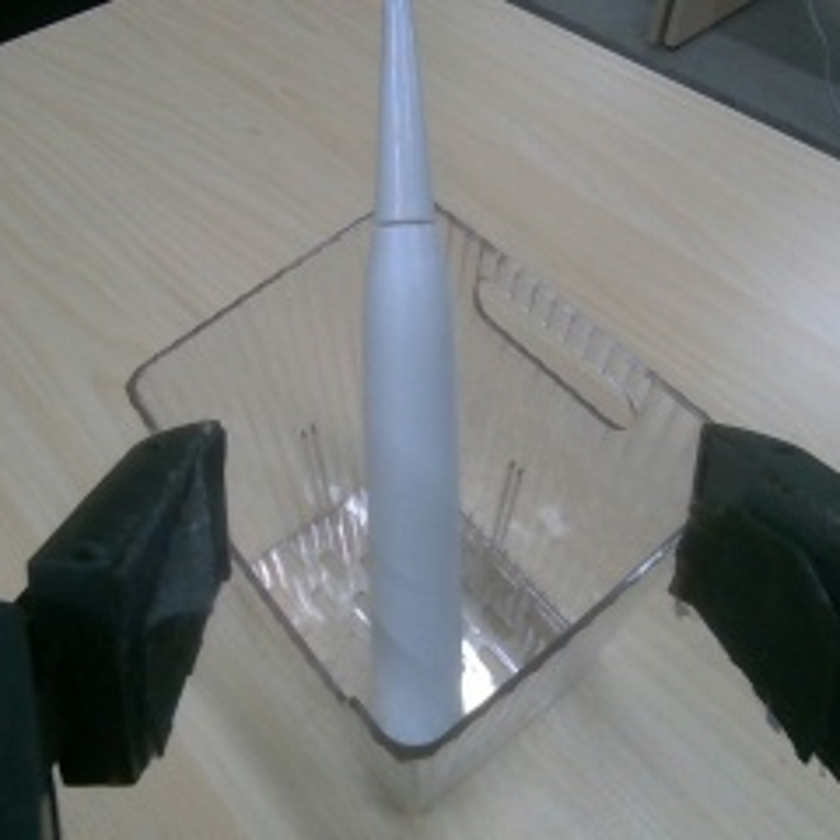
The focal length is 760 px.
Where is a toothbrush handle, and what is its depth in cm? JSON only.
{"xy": [411, 435], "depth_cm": 18.7}
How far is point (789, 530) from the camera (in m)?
0.079
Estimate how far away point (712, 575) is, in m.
0.094
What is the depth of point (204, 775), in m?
0.225
